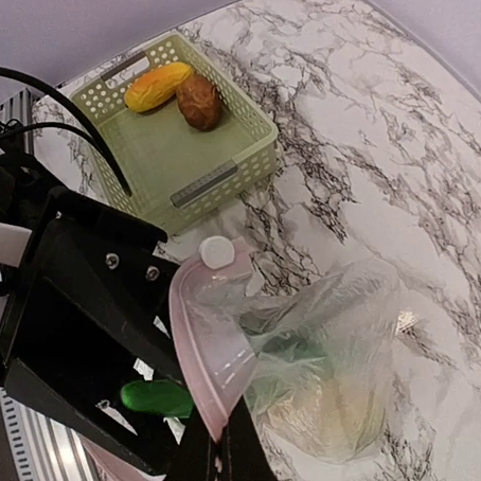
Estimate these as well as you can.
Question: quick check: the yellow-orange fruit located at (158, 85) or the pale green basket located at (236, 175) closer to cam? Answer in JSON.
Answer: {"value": "pale green basket"}

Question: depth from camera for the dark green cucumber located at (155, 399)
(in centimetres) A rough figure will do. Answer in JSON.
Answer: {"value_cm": 14}

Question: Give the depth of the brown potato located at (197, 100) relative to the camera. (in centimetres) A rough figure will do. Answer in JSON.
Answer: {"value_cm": 49}

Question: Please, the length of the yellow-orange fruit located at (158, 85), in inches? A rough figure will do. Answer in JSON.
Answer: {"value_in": 5}

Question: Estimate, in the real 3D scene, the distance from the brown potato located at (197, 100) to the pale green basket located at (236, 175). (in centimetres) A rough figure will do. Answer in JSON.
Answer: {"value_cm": 14}

